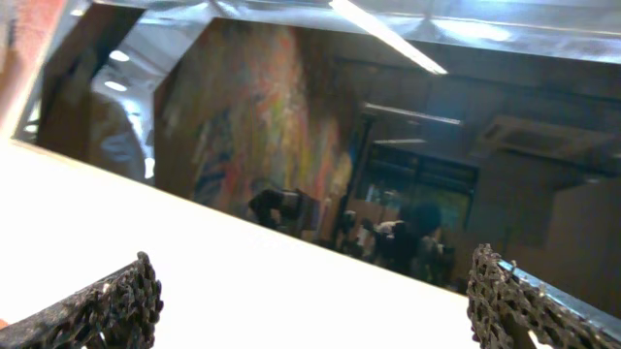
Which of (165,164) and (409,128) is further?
(165,164)

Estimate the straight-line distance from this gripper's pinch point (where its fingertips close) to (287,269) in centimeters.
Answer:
48.9

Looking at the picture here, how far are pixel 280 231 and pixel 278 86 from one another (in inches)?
12.70

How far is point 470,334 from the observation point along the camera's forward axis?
475 millimetres

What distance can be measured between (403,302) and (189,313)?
395mm

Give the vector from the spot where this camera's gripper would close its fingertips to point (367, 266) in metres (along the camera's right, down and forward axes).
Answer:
(0.102, 0.124, 0.439)

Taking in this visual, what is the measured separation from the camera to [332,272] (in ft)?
1.78

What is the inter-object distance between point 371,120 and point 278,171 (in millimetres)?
221

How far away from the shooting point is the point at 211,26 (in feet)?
2.60

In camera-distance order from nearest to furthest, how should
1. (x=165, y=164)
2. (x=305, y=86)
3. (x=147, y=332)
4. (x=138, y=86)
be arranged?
(x=147, y=332), (x=305, y=86), (x=165, y=164), (x=138, y=86)

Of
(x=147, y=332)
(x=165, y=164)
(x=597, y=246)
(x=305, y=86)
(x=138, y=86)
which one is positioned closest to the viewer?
(x=147, y=332)

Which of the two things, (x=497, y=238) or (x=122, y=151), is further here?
(x=122, y=151)

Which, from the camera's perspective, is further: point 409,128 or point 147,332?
point 409,128

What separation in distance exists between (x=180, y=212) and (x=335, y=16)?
54.2 cm

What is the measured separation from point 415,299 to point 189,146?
1.938 ft

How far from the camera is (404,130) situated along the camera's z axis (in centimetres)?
62.1

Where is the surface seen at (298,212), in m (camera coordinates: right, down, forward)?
(-0.019, 0.083, 0.657)

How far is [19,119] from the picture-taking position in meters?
0.91

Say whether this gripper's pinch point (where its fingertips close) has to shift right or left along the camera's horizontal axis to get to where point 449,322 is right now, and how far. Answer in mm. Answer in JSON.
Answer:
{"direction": "right", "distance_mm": 220}

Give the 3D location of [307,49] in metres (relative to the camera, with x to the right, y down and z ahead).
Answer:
(-0.001, -0.276, 0.706)

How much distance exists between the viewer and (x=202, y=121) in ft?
2.50

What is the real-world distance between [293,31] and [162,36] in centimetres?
37.6

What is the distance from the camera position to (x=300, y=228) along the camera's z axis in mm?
650

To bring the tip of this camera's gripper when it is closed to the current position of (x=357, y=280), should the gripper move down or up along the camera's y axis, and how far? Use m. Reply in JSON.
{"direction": "down", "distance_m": 0.148}

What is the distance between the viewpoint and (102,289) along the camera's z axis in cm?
7.5

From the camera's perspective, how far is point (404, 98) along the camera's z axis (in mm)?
630

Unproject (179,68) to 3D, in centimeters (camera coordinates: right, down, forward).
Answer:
(-33.0, -26.9, 80.7)
